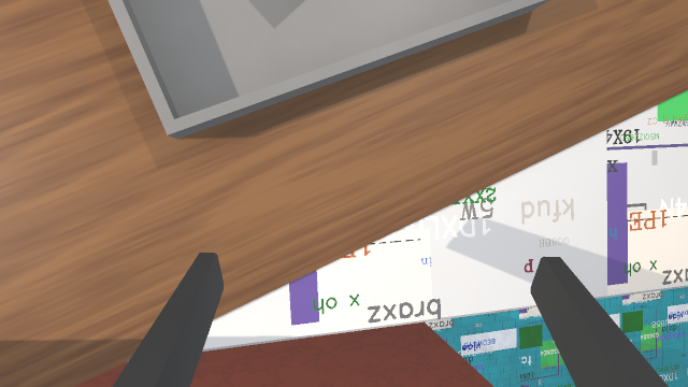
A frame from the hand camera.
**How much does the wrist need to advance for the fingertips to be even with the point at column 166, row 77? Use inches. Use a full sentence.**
Looking down the gripper's axis, the fingertips are behind the point at column 166, row 77 by 3.3 in.

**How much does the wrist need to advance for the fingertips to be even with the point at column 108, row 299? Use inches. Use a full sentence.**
Looking down the gripper's axis, the fingertips are behind the point at column 108, row 299 by 1.2 in.

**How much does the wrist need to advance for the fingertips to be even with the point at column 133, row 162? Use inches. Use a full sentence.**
Looking down the gripper's axis, the fingertips are behind the point at column 133, row 162 by 2.5 in.

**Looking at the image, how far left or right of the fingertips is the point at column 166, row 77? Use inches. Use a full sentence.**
I need to move sideways to line up with the point at column 166, row 77, and the move is 3.7 in to the left.

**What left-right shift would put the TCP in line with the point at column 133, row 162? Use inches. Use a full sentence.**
Compared with the fingertips, the point at column 133, row 162 sits off to the side by 4.3 in to the left.

